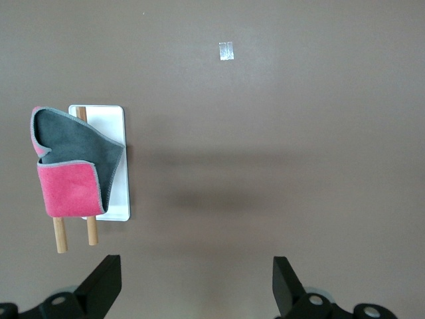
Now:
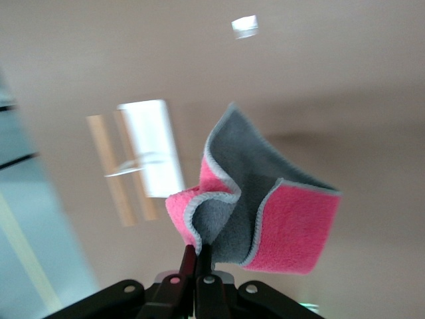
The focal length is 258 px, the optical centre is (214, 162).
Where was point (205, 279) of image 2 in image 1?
on the gripper
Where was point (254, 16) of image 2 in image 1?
[231, 43]
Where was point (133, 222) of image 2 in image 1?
[64, 248]
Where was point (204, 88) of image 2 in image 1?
[171, 102]
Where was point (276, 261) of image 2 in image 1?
moved
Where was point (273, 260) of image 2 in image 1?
moved
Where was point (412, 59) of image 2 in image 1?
[352, 105]
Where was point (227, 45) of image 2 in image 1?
[201, 64]
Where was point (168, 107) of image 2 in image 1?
[125, 116]
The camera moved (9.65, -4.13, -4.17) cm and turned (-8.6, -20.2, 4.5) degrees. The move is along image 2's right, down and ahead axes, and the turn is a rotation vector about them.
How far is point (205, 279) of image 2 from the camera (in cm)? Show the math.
Match in image 1: it moves with the camera, so can't triangulate
Depth ≈ 11.7 cm
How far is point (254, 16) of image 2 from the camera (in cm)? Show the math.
Match in image 1: (231, 43)
Lens distortion: small
With the camera's turn undone = (231, 43) rotated by (8.6, 20.2, -4.5) degrees = (322, -27)
Disparity in x = 322 - 254 = 68 px
Pixels from centre = 322 - 214 = 108 px
Depth = (focal length · move right - pixels from centre · move ahead) / disparity = (258 · 9.65 - 108 · (-4.17)) / 68 = (2489.7 - (-450.36)) / 68 = 2940.06 / 68 = 43.2 cm
